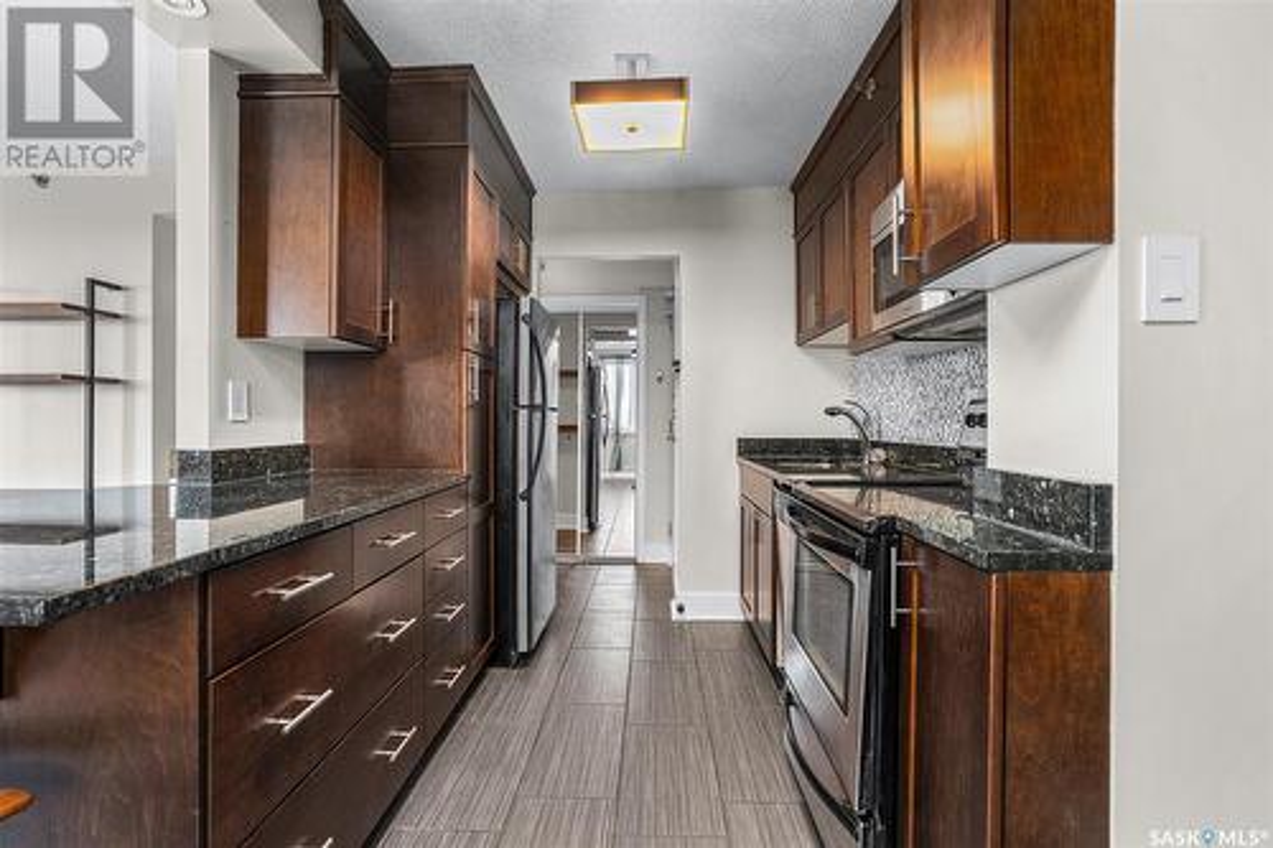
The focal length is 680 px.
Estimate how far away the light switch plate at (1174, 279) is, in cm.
113.0
